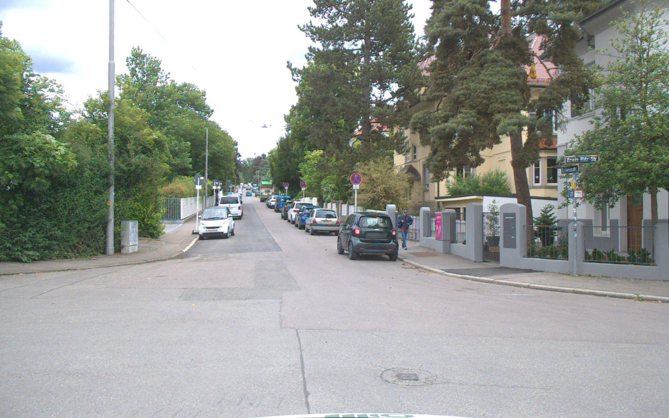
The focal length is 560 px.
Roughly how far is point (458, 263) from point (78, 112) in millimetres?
13074

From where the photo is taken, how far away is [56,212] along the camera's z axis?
16.7 m

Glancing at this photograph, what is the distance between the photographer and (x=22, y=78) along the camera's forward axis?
14.5m

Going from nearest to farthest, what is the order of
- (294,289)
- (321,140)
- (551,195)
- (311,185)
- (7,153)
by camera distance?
(294,289) < (7,153) < (551,195) < (321,140) < (311,185)

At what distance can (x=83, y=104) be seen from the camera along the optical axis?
1891cm

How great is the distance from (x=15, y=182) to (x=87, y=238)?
144 inches

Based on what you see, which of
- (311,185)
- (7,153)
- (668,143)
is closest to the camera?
(668,143)

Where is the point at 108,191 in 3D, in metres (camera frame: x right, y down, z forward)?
(-7.76, -0.46, 18.85)

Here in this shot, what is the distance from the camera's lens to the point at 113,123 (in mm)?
19061

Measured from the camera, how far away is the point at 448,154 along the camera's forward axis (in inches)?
689

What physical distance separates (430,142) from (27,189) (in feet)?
39.7

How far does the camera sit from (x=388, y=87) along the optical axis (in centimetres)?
3959

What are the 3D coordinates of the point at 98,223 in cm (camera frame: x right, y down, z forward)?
(-779, 56, 1813)

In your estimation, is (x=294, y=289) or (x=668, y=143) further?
(x=668, y=143)

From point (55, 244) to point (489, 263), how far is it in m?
13.1

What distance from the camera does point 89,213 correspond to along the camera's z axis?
17.8 m

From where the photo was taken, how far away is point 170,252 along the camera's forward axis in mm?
21861

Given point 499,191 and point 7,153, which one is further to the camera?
point 499,191

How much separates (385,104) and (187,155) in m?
24.1

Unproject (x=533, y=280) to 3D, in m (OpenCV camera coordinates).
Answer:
(4.71, 1.73, 13.66)

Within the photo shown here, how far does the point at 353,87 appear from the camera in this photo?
126ft

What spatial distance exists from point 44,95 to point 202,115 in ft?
183

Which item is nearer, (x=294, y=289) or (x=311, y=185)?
(x=294, y=289)
